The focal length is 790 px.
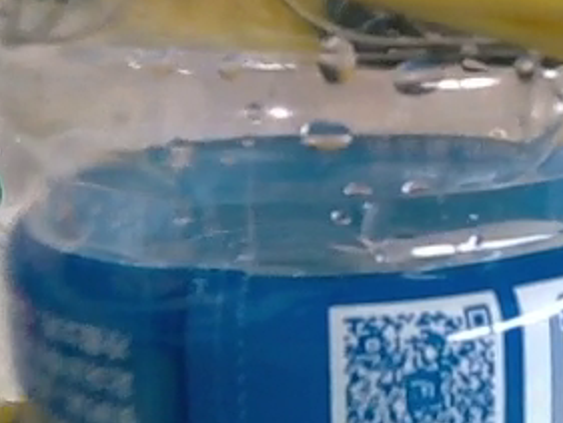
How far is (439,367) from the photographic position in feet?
0.20

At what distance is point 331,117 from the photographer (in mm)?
62

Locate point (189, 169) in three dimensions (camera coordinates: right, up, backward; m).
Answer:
(-0.007, 0.003, -0.063)

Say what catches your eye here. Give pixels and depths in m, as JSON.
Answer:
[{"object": "blue-labelled bottle", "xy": [285, 391], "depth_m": 0.059}]

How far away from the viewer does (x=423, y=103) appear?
0.201 ft

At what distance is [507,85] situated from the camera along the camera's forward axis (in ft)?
0.20

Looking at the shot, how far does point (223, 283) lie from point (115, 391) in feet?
0.04

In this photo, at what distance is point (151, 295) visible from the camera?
6.0 centimetres

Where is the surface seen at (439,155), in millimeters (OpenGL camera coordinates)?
(13, 5, -62)

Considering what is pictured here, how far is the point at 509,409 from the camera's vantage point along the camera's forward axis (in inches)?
2.44

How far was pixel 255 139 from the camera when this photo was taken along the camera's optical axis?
0.205 feet

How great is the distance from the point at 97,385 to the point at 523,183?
38 mm

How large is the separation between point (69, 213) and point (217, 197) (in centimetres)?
1.3

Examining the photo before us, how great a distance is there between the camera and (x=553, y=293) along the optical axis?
0.06 m
